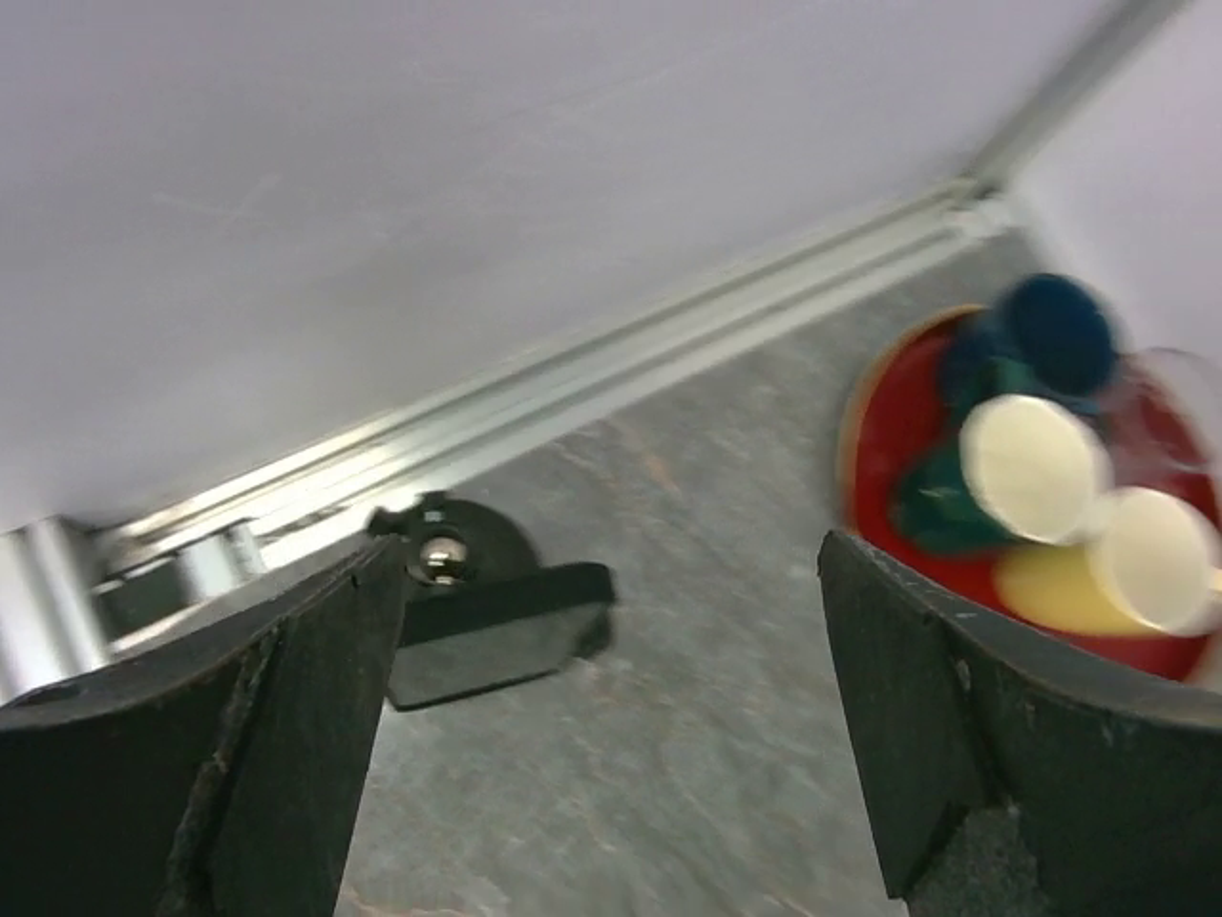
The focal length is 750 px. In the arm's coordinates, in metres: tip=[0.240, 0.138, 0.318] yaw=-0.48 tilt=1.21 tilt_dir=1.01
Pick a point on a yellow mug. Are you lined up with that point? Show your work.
Yellow mug: at (1138, 577)
Where the gripper would land if lowered straight down: (517, 657)
Error right in the picture ≈ 0.338 m
Error up in the picture ≈ 0.038 m
Picture right, in the arm's axes = (cos(yaw), sin(yaw)) = (cos(-0.48), sin(-0.48)) = (0.887, -0.462)
Picture up, in the arm's axes = (-sin(yaw), cos(yaw)) = (0.462, 0.887)
Move = error right × picture right + error up × picture up = 0.338 × (0.887, -0.462) + 0.038 × (0.462, 0.887) = (0.317, -0.122) m
Target = tip + move = (0.240, 0.138) + (0.317, -0.122) = (0.557, 0.016) m
Length of the move = √(0.317² + (-0.122)²) = 0.340 m
Lined up (within 0.02 m)? 0.340 ≥ 0.02, so no
